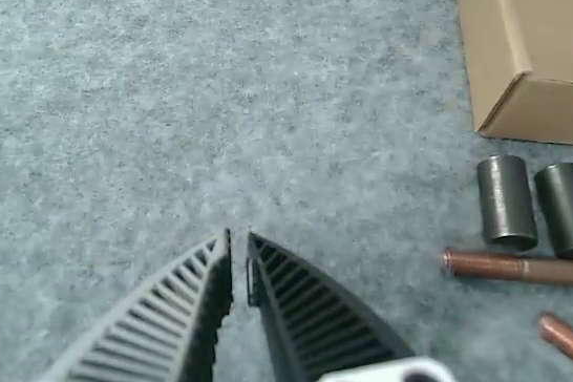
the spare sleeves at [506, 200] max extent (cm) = 3.4
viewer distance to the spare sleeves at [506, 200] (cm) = 17.2
